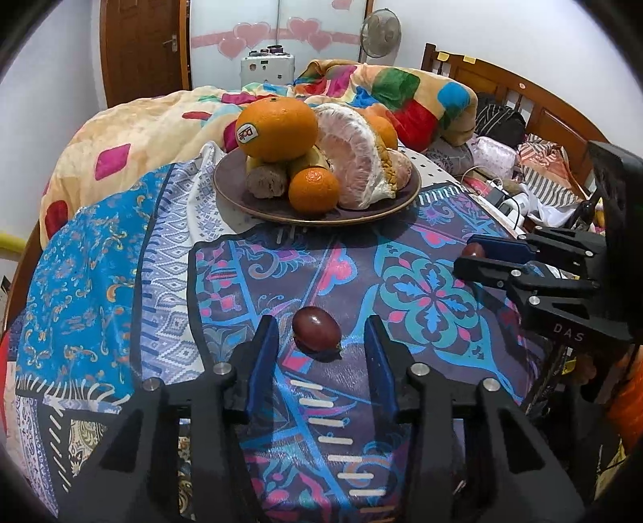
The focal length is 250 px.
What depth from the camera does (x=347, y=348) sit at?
120 millimetres

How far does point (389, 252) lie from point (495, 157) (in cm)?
87.1

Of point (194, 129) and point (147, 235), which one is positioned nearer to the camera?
point (147, 235)

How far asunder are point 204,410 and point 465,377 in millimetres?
123

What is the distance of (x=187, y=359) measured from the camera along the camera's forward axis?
11.0 cm

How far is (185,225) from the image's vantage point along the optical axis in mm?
184

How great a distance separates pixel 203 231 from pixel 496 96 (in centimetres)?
148.5

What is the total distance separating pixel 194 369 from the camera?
0.107 m

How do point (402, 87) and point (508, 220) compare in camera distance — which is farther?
point (402, 87)

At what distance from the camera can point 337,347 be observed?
4.73 inches

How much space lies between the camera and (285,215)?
17.2 cm

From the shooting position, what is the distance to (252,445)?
8.3 cm

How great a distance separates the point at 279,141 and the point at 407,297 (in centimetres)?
13.1

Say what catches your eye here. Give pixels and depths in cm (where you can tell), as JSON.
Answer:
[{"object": "patterned cloth", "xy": [241, 274], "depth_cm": 15.1}, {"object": "plate", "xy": [257, 205]}, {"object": "peeled pomelo", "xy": [354, 161], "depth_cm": 17.7}, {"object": "dark red grape", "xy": [316, 330], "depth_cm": 11.4}]

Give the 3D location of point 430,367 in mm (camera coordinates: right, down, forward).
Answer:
(36, 37, 72)

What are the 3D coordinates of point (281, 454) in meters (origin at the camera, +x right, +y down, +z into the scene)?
(-0.018, 0.084, 0.081)

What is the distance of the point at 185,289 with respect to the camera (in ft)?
0.456
